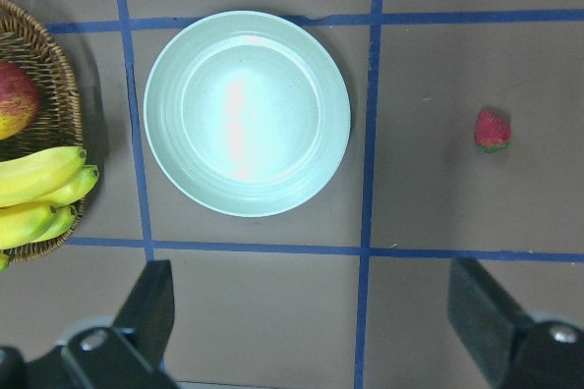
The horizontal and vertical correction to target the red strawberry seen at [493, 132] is 17.5 cm right and 0.7 cm up.
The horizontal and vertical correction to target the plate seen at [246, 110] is 4.9 cm left and 2.2 cm up.
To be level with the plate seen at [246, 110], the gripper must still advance 30.1 cm.
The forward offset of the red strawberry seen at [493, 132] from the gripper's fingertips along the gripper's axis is 26.3 cm.
